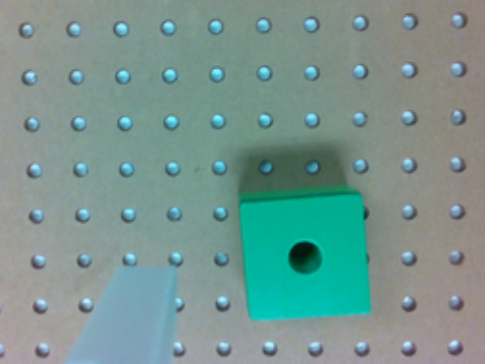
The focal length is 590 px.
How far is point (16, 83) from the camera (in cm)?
31.9
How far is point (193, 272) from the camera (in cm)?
32.5
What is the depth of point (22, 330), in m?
0.33
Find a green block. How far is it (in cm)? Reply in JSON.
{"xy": [303, 234], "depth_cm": 29.0}
